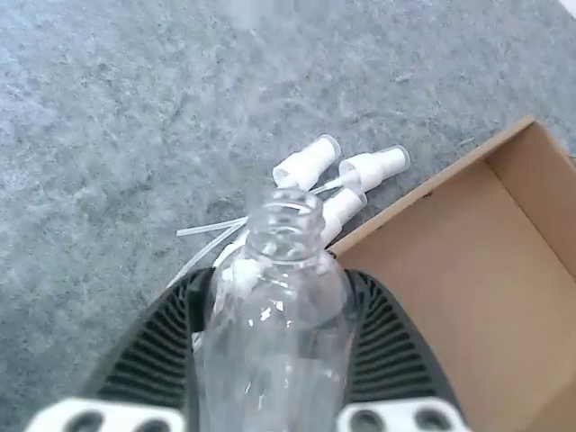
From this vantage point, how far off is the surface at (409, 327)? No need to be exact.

approx. 10 centimeters

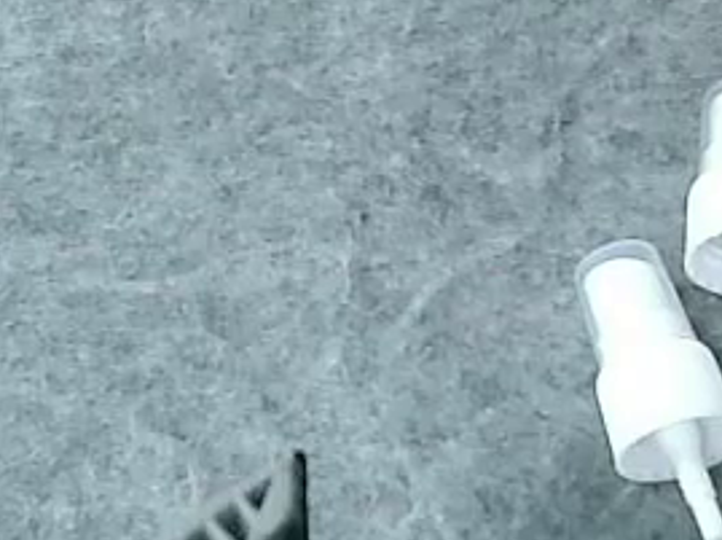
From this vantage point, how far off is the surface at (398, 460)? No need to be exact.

approx. 22 centimeters

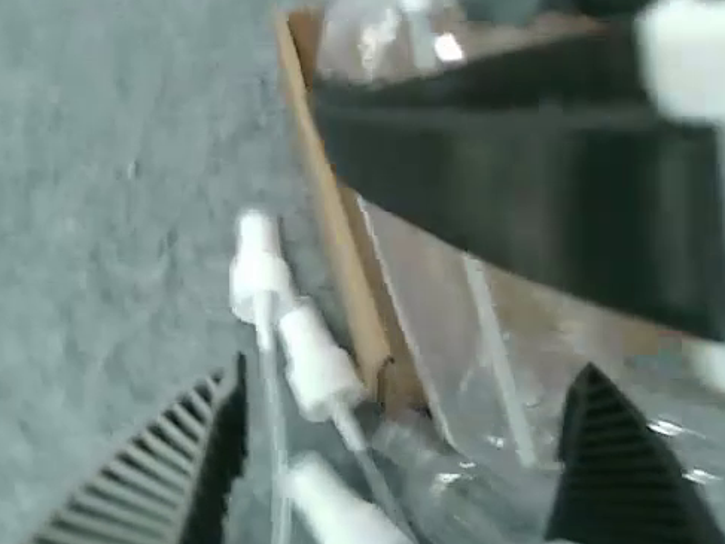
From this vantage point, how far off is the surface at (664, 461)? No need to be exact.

approx. 10 centimeters

